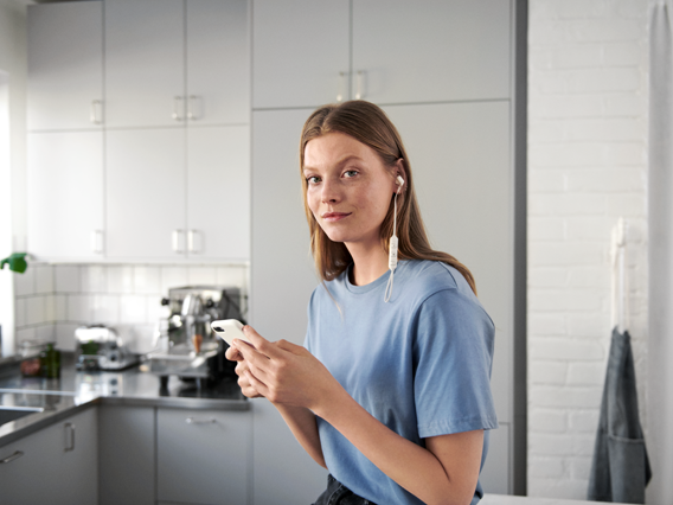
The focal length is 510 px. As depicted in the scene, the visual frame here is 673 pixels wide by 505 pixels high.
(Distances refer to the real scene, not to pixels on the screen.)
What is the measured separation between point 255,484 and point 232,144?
5.09 feet

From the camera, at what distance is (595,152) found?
76.7 inches

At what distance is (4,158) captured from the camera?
106 inches

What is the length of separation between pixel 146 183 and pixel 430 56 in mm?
1512

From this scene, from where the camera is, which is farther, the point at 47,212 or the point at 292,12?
the point at 47,212

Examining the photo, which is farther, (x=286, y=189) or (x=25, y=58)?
(x=25, y=58)

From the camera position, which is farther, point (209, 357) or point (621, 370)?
point (209, 357)

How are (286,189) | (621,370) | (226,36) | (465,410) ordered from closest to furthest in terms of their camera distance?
(465,410) < (621,370) < (286,189) < (226,36)

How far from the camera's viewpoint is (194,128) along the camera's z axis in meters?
2.54

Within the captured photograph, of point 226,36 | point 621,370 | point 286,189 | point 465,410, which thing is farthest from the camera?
point 226,36

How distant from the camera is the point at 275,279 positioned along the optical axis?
7.06ft

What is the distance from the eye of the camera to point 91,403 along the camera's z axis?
227 centimetres

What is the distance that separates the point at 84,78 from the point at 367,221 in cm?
231

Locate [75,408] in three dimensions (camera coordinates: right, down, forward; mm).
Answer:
(-1094, 653, 2165)

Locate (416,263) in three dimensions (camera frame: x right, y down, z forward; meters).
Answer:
(0.15, 0.02, 0.96)

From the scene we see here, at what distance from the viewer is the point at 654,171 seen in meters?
1.88

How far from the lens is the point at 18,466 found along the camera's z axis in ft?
6.33

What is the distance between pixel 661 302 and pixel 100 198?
2.57 meters

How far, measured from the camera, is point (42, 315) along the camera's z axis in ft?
9.69

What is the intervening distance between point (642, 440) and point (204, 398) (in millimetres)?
1709

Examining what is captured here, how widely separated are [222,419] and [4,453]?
789mm

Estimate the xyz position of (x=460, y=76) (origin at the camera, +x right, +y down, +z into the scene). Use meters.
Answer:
(0.48, -0.69, 1.99)

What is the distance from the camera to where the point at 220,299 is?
2640 mm
